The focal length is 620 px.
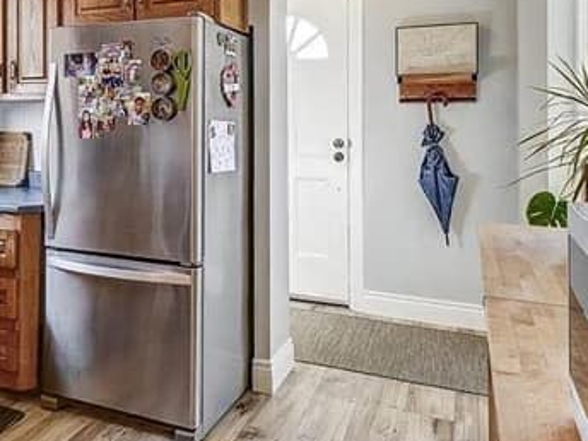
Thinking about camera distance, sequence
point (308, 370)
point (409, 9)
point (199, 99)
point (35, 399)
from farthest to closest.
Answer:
1. point (409, 9)
2. point (308, 370)
3. point (35, 399)
4. point (199, 99)

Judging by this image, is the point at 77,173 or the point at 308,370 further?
the point at 308,370

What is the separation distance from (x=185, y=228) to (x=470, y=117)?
88.7 inches

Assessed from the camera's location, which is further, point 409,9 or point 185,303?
point 409,9

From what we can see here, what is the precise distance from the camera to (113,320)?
258 cm

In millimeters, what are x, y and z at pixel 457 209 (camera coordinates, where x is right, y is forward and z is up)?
(977, 4106, 91)

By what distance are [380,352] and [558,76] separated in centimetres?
183

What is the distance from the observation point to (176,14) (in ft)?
8.54

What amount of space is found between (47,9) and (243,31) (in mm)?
972

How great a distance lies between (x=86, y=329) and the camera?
262 cm

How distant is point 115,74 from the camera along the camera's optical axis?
7.94 ft

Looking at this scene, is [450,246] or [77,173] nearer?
[77,173]

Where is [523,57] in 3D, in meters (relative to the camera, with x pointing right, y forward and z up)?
(1.28, 3.72, 0.95)

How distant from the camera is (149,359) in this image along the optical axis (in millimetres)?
2558

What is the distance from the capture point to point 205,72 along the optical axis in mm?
2395

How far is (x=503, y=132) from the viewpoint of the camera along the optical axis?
395 cm

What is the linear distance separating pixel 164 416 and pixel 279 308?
0.82 meters

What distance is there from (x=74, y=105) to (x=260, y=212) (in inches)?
39.4

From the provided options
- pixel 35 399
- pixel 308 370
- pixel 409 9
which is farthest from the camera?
pixel 409 9

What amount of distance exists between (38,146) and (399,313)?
8.19 feet

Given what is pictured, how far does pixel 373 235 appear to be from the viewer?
428cm

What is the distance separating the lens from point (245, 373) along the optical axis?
3.04 meters

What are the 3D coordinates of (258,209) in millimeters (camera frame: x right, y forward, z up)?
(-180, 2965, 59)
